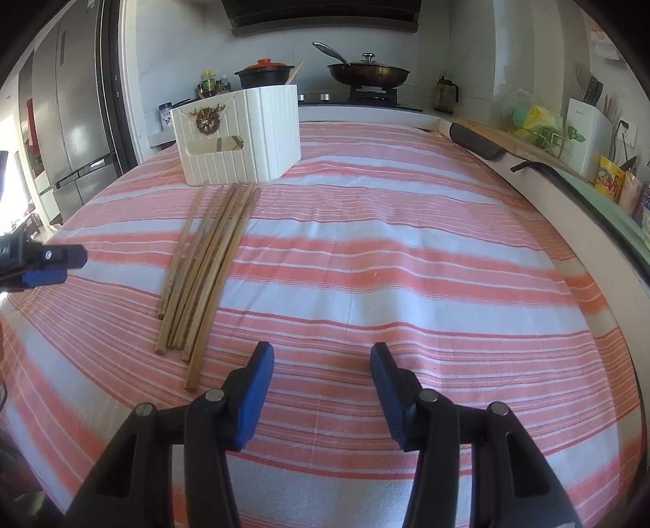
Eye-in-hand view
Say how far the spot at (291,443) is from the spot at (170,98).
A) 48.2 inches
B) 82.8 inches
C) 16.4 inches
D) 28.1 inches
A)
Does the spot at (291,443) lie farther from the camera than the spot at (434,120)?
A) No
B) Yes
A)
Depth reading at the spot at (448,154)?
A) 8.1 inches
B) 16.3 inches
B)
